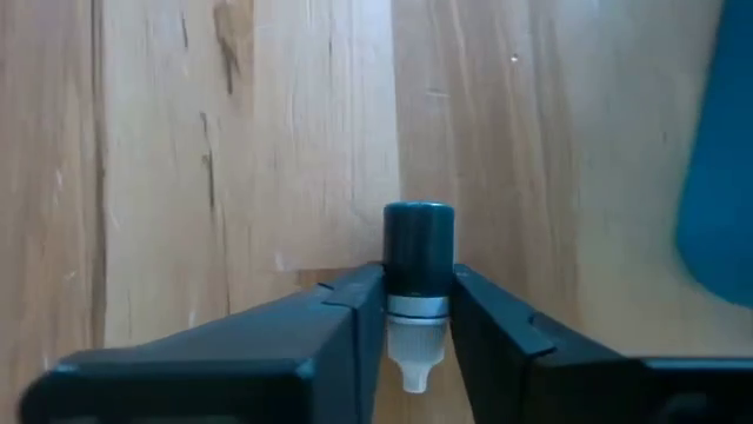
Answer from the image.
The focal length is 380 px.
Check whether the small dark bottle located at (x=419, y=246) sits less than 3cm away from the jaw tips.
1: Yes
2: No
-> 1
